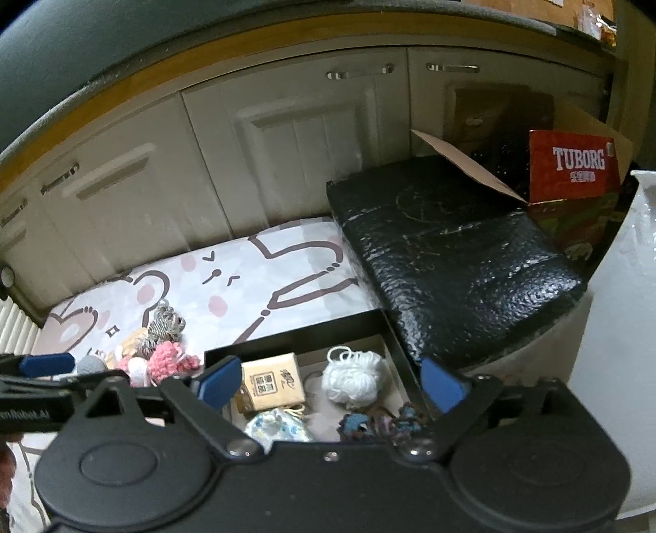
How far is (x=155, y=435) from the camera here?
0.172ft

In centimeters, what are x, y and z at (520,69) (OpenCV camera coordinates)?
(36.4, -42.0, 39.7)

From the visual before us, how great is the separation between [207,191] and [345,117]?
264 millimetres

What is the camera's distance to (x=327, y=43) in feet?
1.099

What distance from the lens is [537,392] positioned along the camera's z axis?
0.234 feet

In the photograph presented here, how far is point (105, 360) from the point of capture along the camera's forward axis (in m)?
0.381

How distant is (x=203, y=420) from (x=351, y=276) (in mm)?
399

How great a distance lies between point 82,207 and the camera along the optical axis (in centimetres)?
41.1

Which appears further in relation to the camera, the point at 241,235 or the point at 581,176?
the point at 241,235

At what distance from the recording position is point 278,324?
1.342 ft

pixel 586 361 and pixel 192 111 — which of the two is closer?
pixel 586 361

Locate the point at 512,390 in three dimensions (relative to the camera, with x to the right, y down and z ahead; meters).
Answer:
(0.054, 0.032, 0.076)

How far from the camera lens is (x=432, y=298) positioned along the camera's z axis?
310 millimetres

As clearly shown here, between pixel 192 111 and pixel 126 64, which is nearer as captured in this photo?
pixel 126 64

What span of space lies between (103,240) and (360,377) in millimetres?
550

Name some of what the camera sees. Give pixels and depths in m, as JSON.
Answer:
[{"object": "red Tuborg pack", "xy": [574, 164], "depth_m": 0.347}]

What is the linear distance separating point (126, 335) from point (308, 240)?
14.25 inches

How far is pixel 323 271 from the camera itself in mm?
471
